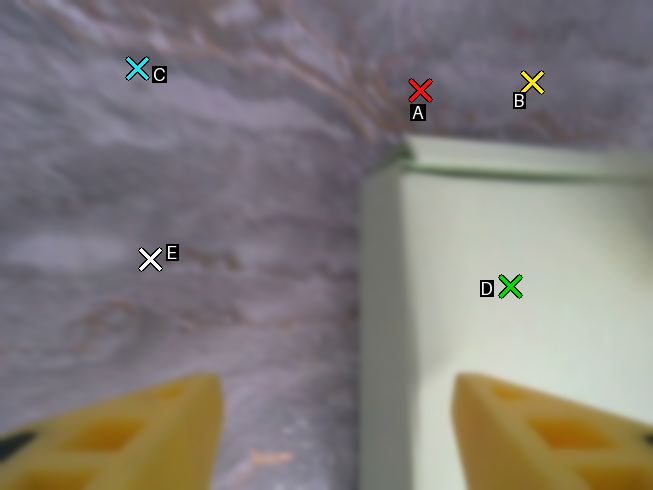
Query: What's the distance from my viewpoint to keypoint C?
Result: The camera sees keypoint C at a depth of 13.0 cm.
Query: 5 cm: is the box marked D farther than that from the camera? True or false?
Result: True.
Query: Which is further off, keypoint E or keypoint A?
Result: In terms of distance to the camera, between keypoint E and keypoint A the larger belongs to keypoint A.
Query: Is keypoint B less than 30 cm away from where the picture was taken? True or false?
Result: True.
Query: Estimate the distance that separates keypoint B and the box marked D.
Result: The vector from keypoint B to the box marked D has a length of 11.1 cm.
